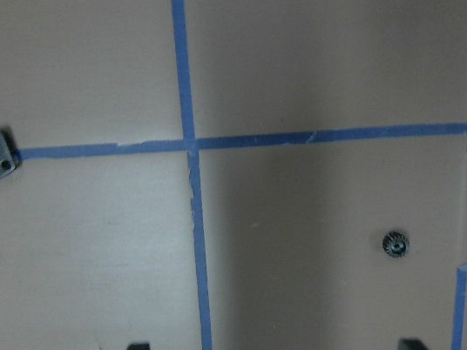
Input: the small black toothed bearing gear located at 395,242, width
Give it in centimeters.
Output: 2.4 cm
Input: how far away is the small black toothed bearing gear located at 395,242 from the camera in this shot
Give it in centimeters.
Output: 36.3 cm
